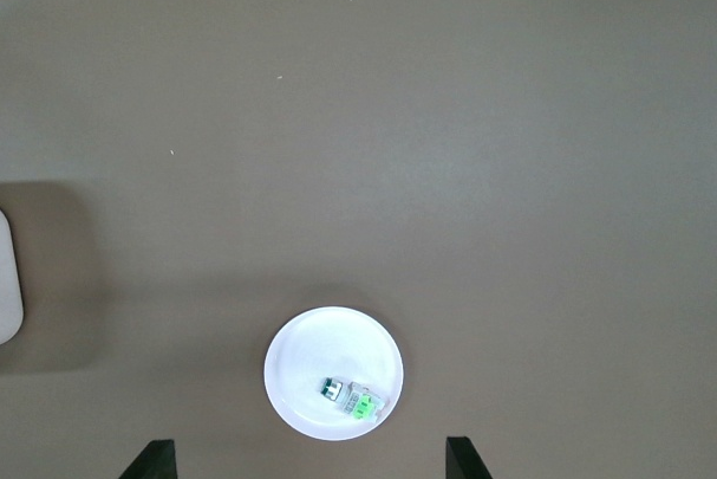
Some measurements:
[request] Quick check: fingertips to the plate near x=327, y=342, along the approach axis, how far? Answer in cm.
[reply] ~43.5 cm.
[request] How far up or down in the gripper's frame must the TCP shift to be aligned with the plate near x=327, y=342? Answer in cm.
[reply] Down: 7.3 cm.
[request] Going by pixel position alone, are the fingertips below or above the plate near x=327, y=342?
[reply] Below.
